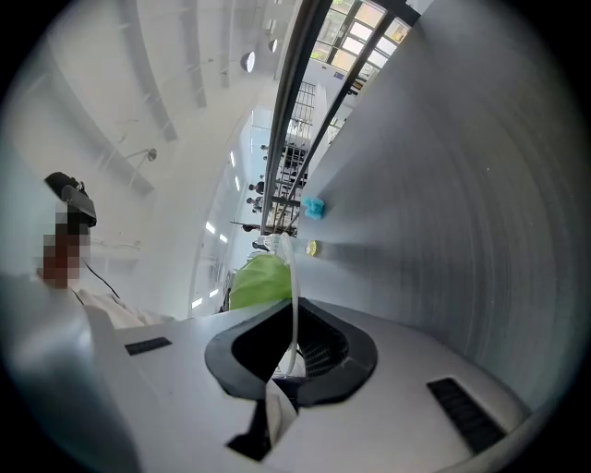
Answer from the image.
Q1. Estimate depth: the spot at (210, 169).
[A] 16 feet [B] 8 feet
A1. B

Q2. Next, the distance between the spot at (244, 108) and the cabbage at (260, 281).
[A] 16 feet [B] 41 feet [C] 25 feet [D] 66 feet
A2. A

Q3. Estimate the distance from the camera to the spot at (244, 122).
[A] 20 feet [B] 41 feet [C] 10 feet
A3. C

